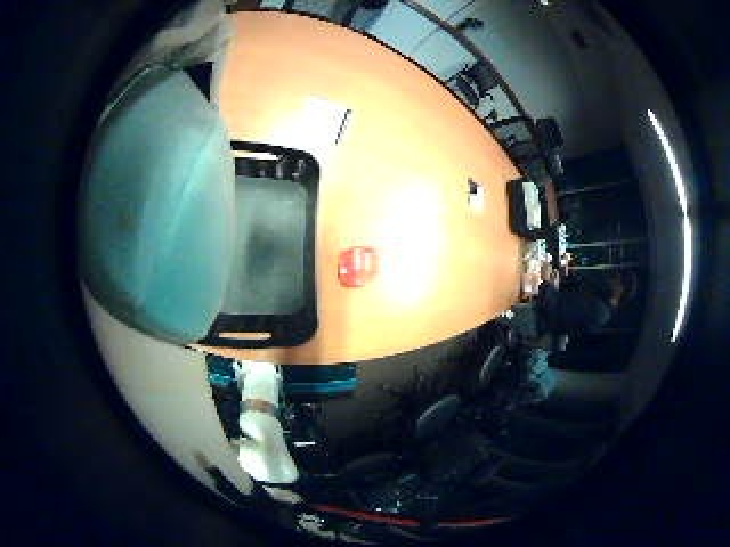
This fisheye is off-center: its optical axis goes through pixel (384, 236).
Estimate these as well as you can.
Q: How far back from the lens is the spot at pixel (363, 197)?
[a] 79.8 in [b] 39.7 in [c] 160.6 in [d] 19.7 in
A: d
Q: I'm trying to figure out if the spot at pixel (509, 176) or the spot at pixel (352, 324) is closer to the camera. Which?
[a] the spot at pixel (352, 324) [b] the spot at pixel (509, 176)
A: a
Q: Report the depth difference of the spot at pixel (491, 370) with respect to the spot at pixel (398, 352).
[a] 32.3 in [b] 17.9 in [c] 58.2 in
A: a
